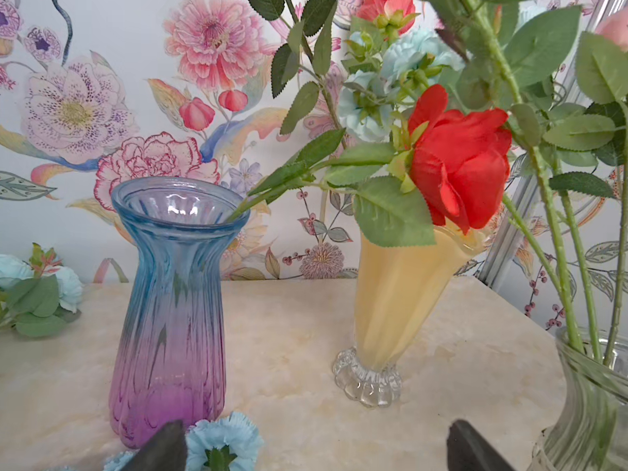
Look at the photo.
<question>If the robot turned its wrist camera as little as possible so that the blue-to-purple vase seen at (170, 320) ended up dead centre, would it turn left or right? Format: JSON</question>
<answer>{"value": "left"}</answer>
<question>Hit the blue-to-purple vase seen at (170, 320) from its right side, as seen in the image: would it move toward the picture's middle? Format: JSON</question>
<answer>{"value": "no"}</answer>
